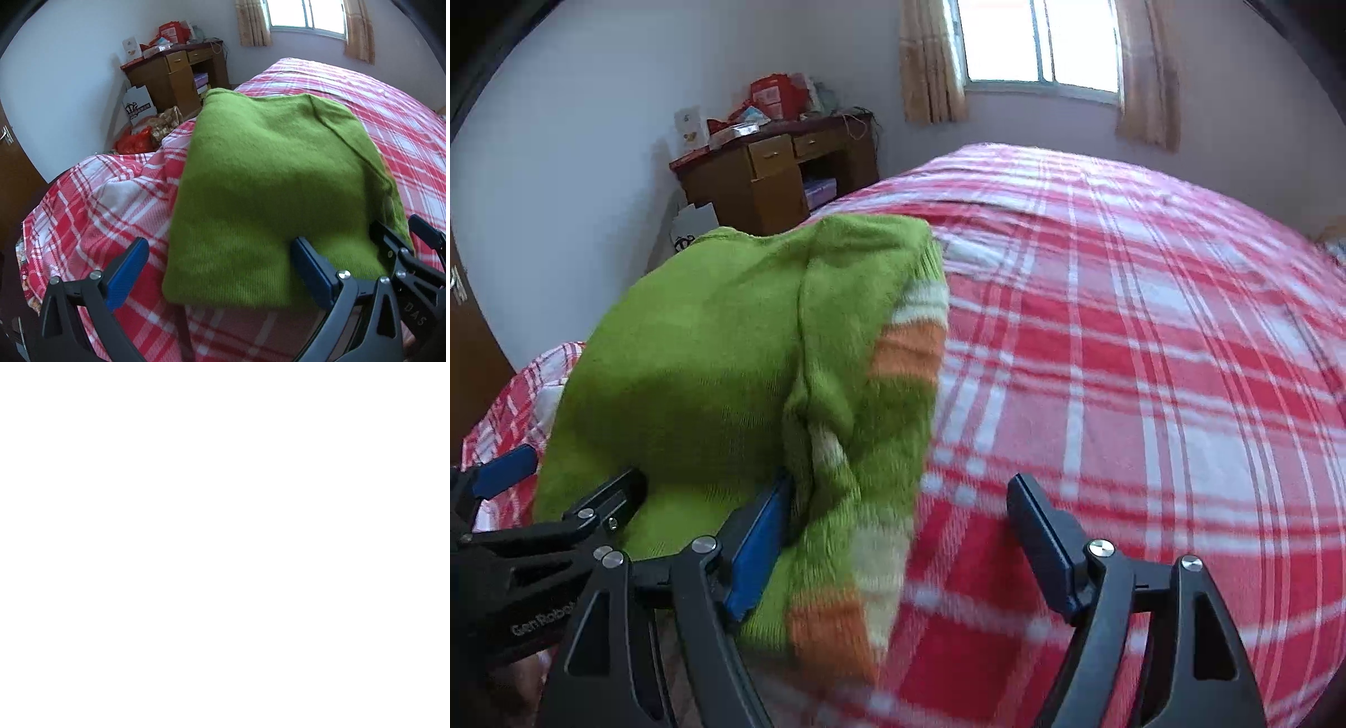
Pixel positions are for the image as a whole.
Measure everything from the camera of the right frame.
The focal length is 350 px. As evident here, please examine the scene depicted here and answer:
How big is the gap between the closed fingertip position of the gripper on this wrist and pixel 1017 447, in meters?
0.049

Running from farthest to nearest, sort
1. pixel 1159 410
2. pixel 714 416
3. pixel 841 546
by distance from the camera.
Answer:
pixel 1159 410 > pixel 714 416 > pixel 841 546

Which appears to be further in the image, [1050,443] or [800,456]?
[1050,443]

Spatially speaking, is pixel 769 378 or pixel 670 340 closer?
pixel 769 378

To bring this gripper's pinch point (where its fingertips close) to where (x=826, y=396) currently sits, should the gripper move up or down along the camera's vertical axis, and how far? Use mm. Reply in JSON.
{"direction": "up", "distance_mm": 33}

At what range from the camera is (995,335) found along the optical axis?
0.191m

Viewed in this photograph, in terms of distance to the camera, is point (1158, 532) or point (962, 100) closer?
point (1158, 532)

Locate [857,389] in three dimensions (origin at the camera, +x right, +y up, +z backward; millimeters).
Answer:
(-14, -2, -113)

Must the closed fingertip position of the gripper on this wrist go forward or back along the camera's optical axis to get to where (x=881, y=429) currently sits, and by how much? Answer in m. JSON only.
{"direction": "back", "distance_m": 0.020}

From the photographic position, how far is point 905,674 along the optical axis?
0.080 meters

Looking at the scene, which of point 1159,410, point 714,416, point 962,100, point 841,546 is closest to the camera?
point 841,546

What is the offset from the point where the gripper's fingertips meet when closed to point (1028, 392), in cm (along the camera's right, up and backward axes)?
(6.0, 3.3, -2.8)

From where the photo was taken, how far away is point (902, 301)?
151 millimetres

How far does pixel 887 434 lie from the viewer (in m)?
0.109

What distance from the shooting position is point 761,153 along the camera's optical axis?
116.7 centimetres

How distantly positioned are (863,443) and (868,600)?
48 millimetres

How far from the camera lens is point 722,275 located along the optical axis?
203mm

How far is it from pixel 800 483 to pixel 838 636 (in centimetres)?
4.9

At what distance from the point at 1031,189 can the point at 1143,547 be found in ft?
1.671

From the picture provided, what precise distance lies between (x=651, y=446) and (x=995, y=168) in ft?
2.415

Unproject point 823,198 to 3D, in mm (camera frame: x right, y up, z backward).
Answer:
(-433, 1049, -1692)

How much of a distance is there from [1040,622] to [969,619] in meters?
0.023

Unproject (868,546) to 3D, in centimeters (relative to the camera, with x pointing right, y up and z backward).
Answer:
(-0.9, -4.4, -8.6)

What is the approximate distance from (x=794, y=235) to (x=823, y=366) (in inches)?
5.90

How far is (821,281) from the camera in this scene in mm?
161

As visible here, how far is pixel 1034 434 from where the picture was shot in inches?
5.51

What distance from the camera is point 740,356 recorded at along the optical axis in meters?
0.127
